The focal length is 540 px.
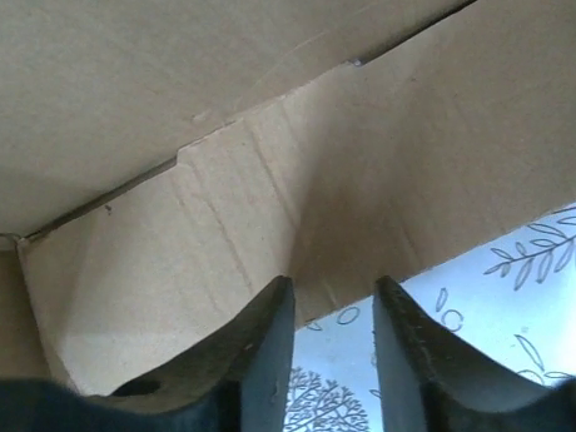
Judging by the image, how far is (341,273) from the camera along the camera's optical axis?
0.15 meters

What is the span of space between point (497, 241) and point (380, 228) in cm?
3.3

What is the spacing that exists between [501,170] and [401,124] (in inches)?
1.16

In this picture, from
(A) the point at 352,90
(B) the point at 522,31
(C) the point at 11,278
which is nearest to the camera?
(B) the point at 522,31

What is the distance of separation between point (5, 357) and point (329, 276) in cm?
9.7

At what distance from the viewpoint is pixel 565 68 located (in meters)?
0.13

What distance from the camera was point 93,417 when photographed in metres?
0.04

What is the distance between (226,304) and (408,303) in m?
0.07

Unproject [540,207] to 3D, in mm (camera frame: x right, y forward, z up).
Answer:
(66, 136, 2)

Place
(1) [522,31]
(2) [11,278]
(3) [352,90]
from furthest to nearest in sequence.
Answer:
(2) [11,278]
(3) [352,90]
(1) [522,31]

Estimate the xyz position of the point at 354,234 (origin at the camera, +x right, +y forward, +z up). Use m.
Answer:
(0.020, 0.154, -0.005)

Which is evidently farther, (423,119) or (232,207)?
(232,207)

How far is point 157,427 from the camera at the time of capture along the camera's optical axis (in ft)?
0.15

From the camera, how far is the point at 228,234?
16.5 cm

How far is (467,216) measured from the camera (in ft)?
0.46

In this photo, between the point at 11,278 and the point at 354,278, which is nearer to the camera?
the point at 354,278

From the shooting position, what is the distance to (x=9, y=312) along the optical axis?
17.1 centimetres

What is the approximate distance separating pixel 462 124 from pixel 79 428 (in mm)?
124

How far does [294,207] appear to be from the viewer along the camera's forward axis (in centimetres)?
16.0

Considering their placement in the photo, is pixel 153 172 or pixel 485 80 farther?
pixel 153 172

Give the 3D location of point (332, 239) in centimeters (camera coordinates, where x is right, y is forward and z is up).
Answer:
(1.3, 15.6, -0.7)

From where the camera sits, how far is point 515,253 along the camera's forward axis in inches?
5.66

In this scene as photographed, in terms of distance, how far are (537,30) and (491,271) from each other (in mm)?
64
